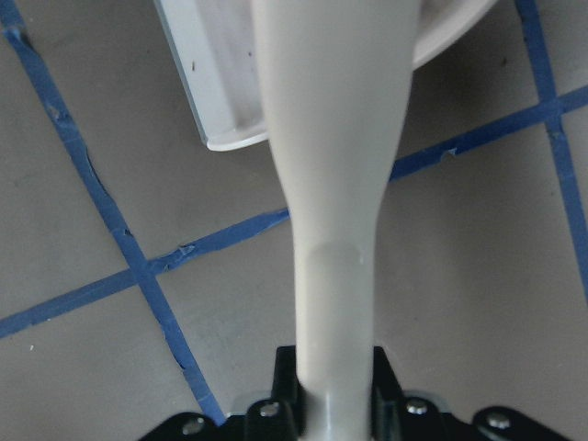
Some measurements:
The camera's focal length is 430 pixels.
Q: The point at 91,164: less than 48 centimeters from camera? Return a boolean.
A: true
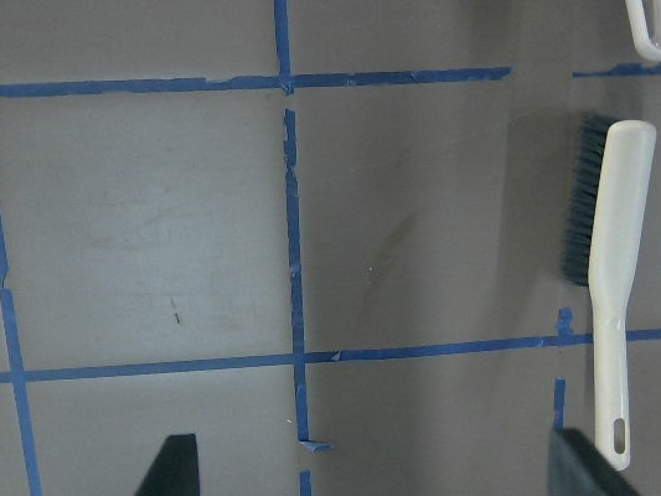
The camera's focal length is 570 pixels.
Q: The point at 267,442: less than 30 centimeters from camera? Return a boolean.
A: false
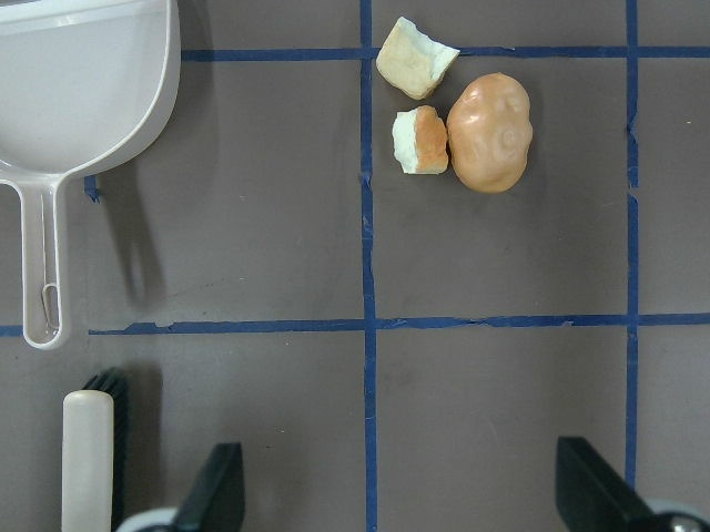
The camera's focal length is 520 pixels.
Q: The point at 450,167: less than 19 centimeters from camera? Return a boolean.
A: false
